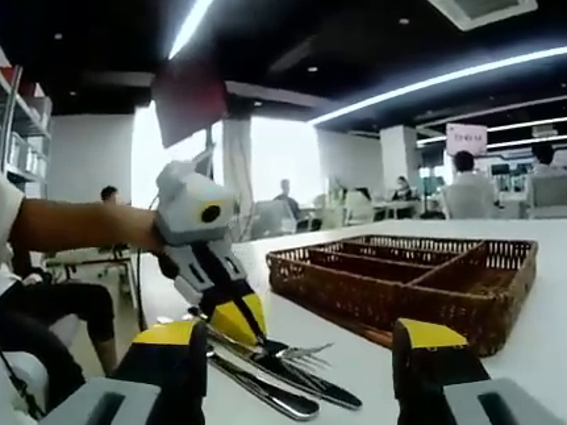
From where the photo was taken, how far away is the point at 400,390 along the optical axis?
7.4 centimetres

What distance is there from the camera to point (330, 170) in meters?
5.48

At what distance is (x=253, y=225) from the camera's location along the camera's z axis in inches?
145.23

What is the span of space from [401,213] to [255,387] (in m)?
4.26

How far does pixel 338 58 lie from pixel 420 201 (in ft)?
7.74

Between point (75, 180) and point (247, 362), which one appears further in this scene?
point (75, 180)

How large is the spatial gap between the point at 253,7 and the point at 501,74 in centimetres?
354.5

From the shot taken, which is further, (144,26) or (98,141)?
(98,141)

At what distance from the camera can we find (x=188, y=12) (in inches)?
83.84

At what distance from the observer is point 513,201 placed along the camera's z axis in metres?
1.79

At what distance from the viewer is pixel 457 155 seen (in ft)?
6.71

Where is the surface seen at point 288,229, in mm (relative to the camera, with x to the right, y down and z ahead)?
(76, 243, 4011)

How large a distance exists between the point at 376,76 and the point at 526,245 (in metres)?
4.01

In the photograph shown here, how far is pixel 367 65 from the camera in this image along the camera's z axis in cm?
328.8

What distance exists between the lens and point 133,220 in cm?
30.8

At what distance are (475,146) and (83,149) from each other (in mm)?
5411

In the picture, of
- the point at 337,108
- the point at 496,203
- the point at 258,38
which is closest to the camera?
the point at 496,203

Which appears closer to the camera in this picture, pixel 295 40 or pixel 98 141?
pixel 295 40

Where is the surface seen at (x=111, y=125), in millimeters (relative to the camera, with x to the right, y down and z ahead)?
(-2862, -1397, 3809)

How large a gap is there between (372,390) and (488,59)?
399.9cm

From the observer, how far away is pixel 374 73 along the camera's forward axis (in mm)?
3484

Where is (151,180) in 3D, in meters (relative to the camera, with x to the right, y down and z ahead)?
(-2.058, -0.478, 4.000)

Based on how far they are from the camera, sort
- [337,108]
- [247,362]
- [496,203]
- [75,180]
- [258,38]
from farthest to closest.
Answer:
1. [337,108]
2. [75,180]
3. [258,38]
4. [496,203]
5. [247,362]
